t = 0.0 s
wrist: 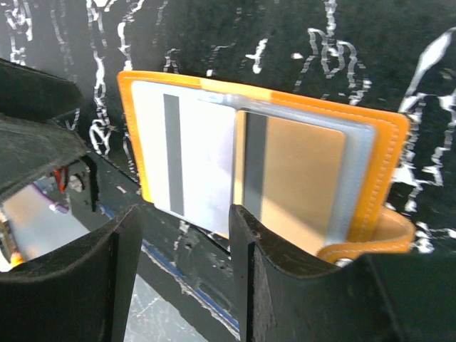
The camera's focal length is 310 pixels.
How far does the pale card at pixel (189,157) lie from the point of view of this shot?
The camera is 7.4 in from the pale card at pixel (189,157).
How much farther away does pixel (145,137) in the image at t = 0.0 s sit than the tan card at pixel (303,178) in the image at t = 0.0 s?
Something like 2.0 in.
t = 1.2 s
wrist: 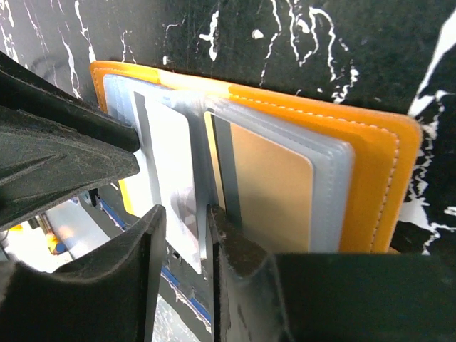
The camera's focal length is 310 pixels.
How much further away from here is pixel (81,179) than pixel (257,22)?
About 2.0 in.
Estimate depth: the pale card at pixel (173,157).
That's 5.5 in.
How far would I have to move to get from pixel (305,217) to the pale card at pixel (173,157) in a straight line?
2.7 in or so.
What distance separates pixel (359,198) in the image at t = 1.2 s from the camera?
It's roughly 3.6 in from the lens.
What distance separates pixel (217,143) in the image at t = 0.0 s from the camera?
That's 6.8 in.
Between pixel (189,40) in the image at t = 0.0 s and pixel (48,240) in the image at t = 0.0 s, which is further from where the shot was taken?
Pixel (48,240) in the image at t = 0.0 s, it's more distant.
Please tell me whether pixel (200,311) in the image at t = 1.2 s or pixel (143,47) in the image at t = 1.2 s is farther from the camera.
My answer is pixel (200,311) in the image at t = 1.2 s.
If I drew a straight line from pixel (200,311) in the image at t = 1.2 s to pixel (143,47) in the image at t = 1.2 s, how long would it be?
Around 7.6 in.
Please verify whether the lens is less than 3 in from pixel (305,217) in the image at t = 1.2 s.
No
